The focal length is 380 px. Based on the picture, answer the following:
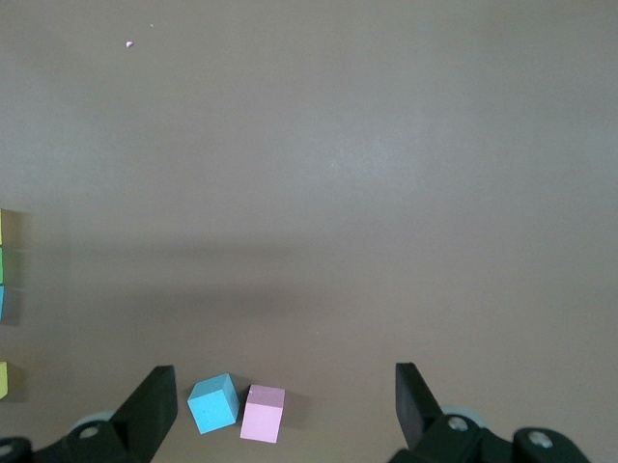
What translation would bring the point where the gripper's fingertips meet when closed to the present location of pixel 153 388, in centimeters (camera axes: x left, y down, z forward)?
(4.4, -0.6, -3.5)

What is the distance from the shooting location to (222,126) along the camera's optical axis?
59.5 centimetres

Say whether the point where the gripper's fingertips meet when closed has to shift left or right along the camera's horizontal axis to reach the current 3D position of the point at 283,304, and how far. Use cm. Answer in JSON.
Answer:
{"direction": "left", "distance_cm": 3.6}

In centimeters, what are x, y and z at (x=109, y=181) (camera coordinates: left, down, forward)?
(32.7, -8.3, 60.2)

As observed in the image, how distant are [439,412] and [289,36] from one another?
1.958 ft

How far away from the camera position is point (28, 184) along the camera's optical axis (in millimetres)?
600

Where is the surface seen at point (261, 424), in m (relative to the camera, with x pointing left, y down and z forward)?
(0.080, 0.306, 0.592)

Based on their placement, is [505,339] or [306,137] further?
[505,339]

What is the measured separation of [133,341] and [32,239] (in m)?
0.236

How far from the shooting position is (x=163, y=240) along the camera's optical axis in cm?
61.4

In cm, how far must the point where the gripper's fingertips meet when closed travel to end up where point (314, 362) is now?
50.5

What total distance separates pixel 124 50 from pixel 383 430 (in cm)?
76.8

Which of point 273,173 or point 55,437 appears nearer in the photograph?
point 273,173

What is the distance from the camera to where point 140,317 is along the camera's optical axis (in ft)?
2.060

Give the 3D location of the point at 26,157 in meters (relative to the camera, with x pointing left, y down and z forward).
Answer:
(0.458, -0.121, 0.595)

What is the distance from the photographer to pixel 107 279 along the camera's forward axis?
0.620 meters

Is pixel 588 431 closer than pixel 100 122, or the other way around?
pixel 100 122

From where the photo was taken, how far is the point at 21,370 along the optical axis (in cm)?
63.5

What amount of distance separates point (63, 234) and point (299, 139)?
0.419 meters

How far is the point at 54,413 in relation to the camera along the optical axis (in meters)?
0.644

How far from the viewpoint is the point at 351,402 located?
2.136ft

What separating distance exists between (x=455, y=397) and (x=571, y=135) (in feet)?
1.588

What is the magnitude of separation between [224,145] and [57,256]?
33.4cm

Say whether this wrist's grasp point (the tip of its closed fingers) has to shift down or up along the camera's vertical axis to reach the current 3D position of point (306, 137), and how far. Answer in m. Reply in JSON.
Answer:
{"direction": "up", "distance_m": 0.213}

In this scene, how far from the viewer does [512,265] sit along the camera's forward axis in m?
0.627
